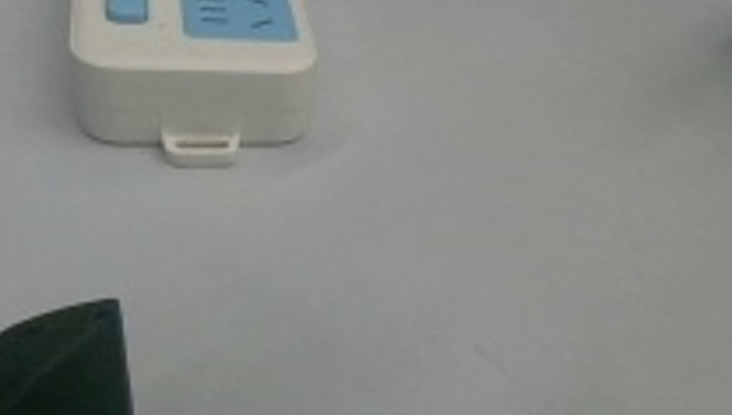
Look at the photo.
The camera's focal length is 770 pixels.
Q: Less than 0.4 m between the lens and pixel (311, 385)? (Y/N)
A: Y
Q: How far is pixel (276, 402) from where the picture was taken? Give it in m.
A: 0.185 m
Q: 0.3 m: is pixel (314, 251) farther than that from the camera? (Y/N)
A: N
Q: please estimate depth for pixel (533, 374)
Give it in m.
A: 0.202 m
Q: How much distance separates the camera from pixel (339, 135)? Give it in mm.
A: 265 mm
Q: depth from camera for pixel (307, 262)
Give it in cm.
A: 22.0 cm
